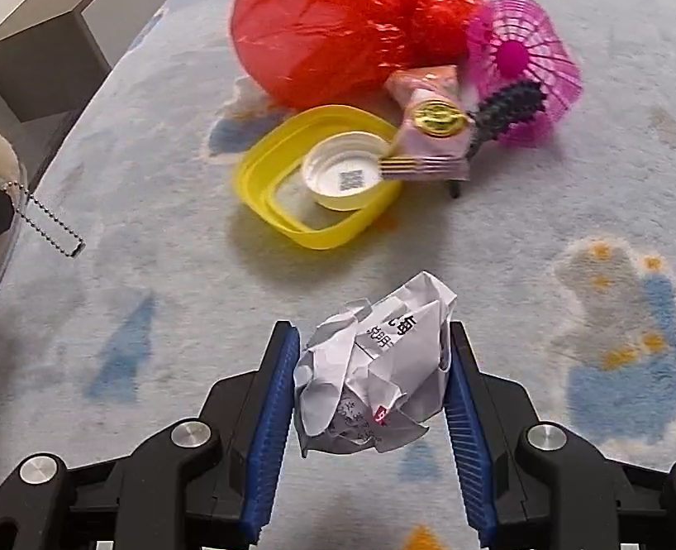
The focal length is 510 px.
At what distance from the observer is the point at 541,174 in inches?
8.37

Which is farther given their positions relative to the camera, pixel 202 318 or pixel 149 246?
pixel 149 246

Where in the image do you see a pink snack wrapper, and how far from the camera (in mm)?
[431, 131], 155 mm

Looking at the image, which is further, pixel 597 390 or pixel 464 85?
pixel 464 85

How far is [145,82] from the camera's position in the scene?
1.123 ft

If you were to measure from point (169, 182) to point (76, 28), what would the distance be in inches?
26.66

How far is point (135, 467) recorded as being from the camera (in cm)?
7.1

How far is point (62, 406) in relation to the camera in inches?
8.01

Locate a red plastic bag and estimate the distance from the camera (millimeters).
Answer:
[340,24], 240 millimeters

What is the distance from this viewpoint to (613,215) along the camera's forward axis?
19.1 cm

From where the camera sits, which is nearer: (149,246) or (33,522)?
(33,522)

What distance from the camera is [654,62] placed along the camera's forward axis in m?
0.235

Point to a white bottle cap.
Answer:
(345, 177)

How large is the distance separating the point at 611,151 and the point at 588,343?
0.101m

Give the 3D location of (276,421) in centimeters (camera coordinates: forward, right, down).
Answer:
(9.1, -1.1, 2.7)

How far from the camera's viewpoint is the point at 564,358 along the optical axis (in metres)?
0.166

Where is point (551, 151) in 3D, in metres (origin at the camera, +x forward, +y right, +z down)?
(0.218, 0.100, -0.056)

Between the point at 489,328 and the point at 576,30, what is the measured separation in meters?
0.212

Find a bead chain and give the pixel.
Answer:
(55, 227)

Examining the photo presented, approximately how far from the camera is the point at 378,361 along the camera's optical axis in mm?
107

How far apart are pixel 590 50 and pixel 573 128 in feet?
0.249

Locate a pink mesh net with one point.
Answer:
[522,57]
